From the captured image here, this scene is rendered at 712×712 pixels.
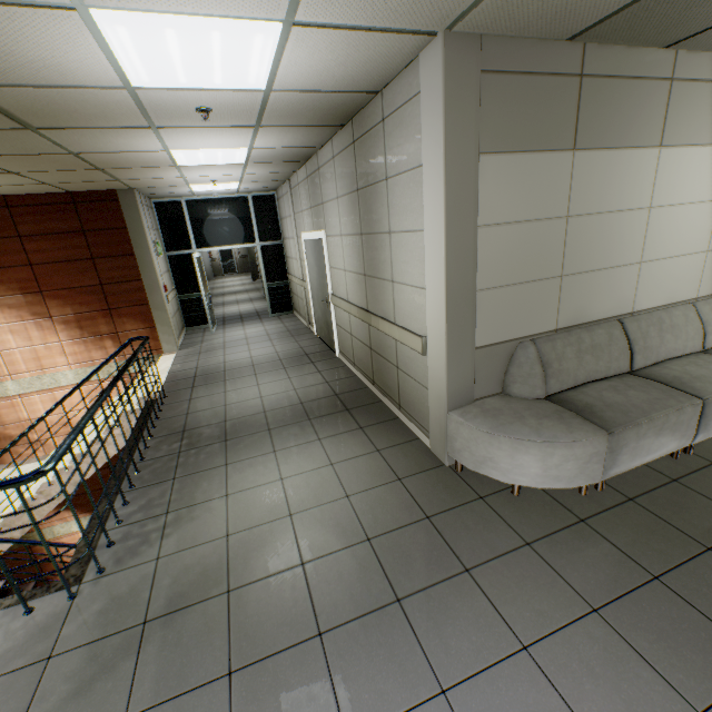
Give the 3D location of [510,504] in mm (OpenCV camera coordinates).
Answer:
(1228, 1184, 2838)

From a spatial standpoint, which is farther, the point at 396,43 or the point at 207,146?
the point at 207,146

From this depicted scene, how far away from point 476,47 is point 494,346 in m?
2.16

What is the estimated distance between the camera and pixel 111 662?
2.02 meters

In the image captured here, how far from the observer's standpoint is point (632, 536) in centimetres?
246

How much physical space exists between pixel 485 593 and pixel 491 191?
2776 mm

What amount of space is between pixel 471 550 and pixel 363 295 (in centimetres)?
315

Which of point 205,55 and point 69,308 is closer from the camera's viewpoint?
point 205,55

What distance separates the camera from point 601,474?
273 centimetres

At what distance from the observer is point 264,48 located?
223 cm

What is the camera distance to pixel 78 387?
514 centimetres

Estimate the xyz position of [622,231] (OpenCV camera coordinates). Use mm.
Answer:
(2460, -1145, 3287)

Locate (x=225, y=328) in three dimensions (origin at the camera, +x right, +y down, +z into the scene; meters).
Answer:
(-3.48, -0.73, 9.48)

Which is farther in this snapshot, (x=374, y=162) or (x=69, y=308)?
(x=69, y=308)

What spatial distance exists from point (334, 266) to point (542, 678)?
201 inches

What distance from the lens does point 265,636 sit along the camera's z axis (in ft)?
6.79

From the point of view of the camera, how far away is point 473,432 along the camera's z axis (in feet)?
9.55

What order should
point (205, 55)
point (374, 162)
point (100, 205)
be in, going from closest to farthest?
point (205, 55), point (374, 162), point (100, 205)

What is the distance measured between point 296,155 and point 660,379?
532 cm

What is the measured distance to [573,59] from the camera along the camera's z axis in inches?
104

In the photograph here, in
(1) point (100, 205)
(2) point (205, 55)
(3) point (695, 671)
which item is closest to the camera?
(3) point (695, 671)

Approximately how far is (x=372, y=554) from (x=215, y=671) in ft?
3.61

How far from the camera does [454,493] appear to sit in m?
3.01
